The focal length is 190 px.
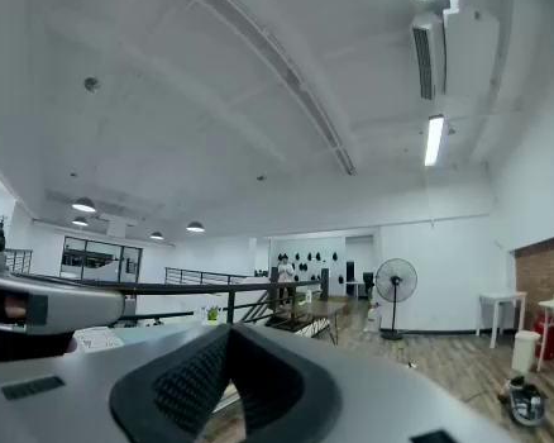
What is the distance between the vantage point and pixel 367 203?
3.961 meters

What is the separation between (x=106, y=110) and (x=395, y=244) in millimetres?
5594

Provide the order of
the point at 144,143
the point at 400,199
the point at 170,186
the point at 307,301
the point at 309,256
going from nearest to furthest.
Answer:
the point at 307,301
the point at 144,143
the point at 400,199
the point at 170,186
the point at 309,256

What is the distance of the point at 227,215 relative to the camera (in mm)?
5558

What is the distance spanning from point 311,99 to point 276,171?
2.320 m

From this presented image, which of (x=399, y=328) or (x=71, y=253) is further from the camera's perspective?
(x=71, y=253)

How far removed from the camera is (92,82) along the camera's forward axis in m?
1.137

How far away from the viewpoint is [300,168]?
4.447 metres

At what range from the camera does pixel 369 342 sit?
282.4 cm

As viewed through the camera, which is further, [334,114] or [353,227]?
[353,227]

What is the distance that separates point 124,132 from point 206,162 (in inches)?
70.75

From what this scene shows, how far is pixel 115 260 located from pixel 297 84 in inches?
294.34

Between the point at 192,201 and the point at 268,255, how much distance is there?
289.3 cm

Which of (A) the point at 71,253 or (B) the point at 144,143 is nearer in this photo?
(B) the point at 144,143

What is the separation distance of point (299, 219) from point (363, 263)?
250.2cm

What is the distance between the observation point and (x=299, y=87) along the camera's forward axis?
222.5cm

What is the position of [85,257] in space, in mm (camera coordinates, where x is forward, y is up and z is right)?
(4429, -1220, -6479)

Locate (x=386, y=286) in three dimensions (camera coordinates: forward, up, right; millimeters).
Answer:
(3313, -1151, 2041)

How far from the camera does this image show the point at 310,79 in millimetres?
2100

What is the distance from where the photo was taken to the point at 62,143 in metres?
2.155

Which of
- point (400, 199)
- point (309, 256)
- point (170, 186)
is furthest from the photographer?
point (309, 256)

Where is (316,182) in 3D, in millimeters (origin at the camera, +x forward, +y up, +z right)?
(4571, 906, 951)

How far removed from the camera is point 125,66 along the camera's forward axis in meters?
1.562
